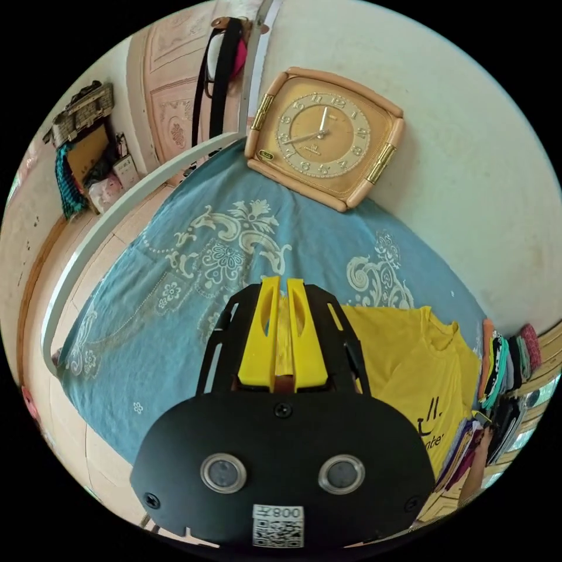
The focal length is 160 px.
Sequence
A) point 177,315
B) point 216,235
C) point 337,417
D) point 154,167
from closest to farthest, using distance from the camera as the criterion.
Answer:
point 337,417 < point 177,315 < point 216,235 < point 154,167

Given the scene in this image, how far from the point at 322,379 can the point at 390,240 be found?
0.598m

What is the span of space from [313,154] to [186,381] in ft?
2.236

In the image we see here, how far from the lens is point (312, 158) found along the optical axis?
0.430m

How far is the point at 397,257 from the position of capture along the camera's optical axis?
47.6 centimetres

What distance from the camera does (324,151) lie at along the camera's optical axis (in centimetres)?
40.6

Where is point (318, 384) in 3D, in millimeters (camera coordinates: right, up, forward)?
(15, -41, 61)

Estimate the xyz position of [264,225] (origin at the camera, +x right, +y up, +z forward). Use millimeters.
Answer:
(-48, 157, 411)

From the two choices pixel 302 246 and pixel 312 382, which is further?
pixel 302 246

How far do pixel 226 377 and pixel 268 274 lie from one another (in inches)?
12.24

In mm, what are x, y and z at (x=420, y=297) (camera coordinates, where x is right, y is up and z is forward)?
(463, -39, 438)

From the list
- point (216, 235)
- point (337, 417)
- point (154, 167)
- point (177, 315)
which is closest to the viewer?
point (337, 417)

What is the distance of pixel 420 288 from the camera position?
0.450 metres

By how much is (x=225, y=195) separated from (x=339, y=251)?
36.3cm

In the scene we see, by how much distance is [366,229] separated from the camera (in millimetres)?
485

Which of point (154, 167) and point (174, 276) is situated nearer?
point (174, 276)

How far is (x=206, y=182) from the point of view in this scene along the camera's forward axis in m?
0.422

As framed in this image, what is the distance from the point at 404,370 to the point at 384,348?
0.109 m

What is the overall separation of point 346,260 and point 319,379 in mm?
409

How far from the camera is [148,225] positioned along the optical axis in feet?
1.116

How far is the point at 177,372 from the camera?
0.254 m

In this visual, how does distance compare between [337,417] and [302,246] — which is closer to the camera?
[337,417]

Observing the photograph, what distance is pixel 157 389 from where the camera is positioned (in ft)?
0.752
